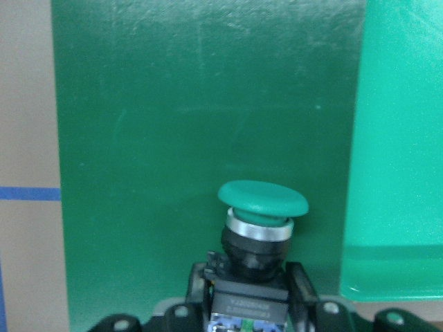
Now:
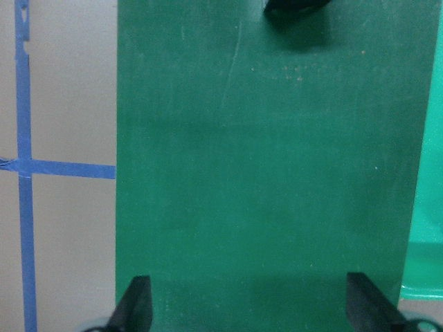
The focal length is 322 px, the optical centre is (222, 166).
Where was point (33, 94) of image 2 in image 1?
out of view
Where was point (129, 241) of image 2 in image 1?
[80, 267]
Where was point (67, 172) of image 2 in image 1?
[29, 197]
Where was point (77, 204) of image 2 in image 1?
[41, 227]
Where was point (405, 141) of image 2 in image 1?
[338, 159]
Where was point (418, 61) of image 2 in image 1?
[345, 82]
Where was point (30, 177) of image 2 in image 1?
out of view
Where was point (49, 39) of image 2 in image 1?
[3, 68]
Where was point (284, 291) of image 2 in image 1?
hidden
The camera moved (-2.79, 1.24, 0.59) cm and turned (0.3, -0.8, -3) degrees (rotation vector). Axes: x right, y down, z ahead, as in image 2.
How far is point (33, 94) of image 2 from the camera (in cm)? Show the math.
In image 1: out of view, so can't triangulate
Depth by eye ≈ 22.8 cm
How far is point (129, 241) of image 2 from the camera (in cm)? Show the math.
In image 1: (80, 267)
Lens distortion: small
Without the rotation = (80, 267) rotated by (-0.3, 0.8, 3) degrees = (80, 261)
Disparity in x = 80 - 129 = -49 px
Pixels from centre = 80 - 222 = -142 px
Depth = (focal length · move right - pixels from centre · move ahead) / disparity = (322 · (-2.79) - (-142) · 0.59) / (-49) = (-898.38 - (-83.78)) / (-49) = -814.6 / (-49) = 16.6 cm
